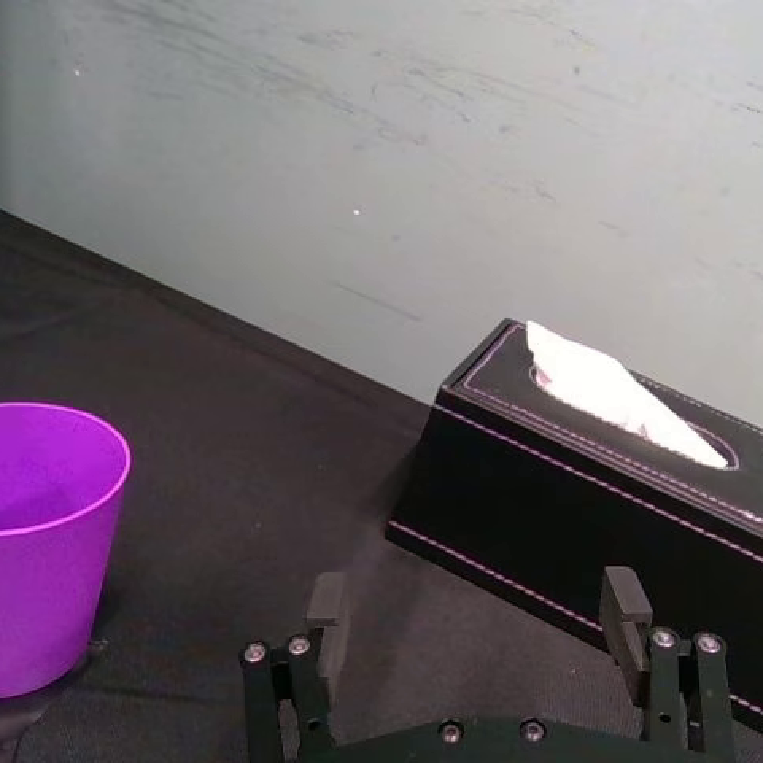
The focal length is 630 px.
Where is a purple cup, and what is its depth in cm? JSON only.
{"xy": [21, 477], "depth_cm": 21.8}
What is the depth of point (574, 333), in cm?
65.8
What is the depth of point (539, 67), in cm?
58.2
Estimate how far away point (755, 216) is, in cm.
56.4
